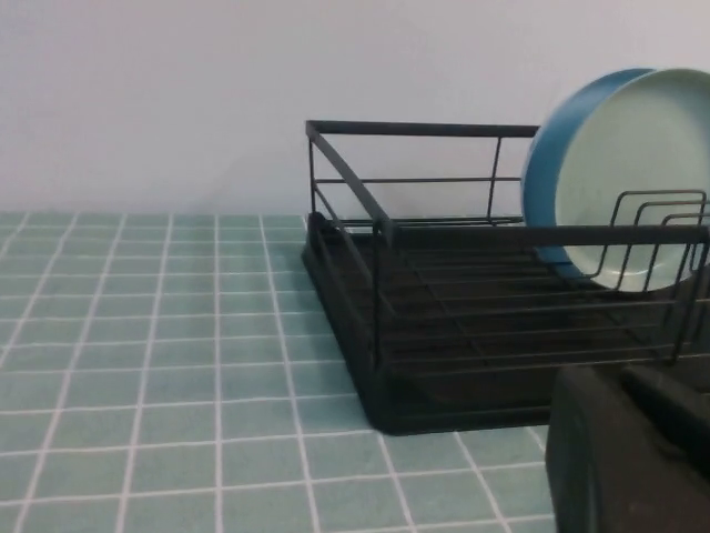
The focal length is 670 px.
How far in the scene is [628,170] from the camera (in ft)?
1.771

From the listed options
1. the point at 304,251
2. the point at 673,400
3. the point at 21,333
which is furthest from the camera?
the point at 304,251

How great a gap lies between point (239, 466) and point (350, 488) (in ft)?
0.219

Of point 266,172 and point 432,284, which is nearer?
point 432,284

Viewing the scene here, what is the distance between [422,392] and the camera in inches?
16.38

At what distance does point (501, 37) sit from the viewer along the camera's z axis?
2.449ft

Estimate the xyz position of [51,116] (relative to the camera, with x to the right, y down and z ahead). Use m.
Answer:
(-0.306, -0.165, 0.701)

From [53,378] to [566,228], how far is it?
35.2cm

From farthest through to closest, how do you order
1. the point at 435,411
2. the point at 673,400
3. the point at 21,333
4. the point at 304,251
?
the point at 304,251, the point at 21,333, the point at 435,411, the point at 673,400

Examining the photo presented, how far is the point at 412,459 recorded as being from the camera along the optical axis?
0.405 meters

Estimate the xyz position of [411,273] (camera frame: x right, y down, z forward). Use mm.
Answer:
(58, -2, 613)

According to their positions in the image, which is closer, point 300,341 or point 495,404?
point 495,404

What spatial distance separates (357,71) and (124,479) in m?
0.505

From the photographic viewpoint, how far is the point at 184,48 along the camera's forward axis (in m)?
0.695

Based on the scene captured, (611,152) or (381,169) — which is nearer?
(611,152)

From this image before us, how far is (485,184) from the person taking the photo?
81.8 centimetres

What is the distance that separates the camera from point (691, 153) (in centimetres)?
54.4

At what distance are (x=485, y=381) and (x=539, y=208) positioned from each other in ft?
0.531

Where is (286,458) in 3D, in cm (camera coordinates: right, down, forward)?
(-3.6, 10.9, 40.2)

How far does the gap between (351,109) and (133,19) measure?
240 millimetres

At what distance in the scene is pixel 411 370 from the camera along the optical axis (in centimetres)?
41.9

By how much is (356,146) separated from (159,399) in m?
0.418

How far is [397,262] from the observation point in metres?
0.640
